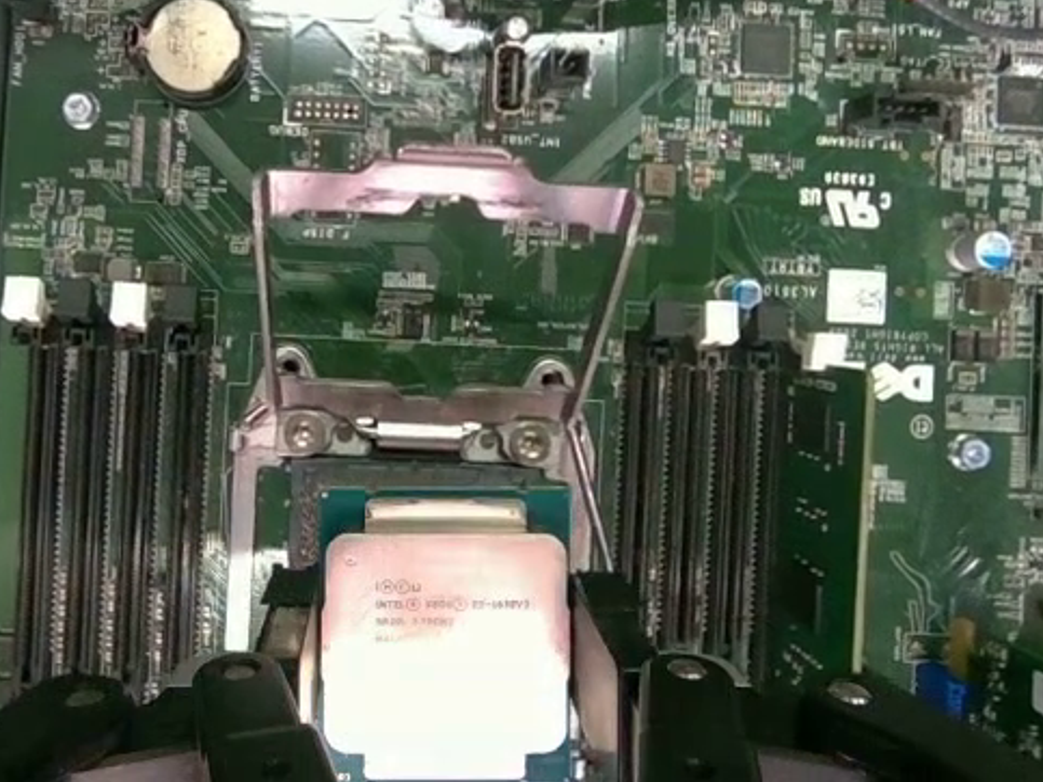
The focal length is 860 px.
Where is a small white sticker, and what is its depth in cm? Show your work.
Pixel: (858, 292)
Edges: (828, 298), (886, 298)
Size in the image = 886 - 828 = 58 px
Actual size ≈ 1.3 cm
Depth = focal length · actual size / size in the image = 860 · 1.3 / 58 = 19.3 cm
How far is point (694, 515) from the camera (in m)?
0.18
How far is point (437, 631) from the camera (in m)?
0.14
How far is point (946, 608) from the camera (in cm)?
18.6
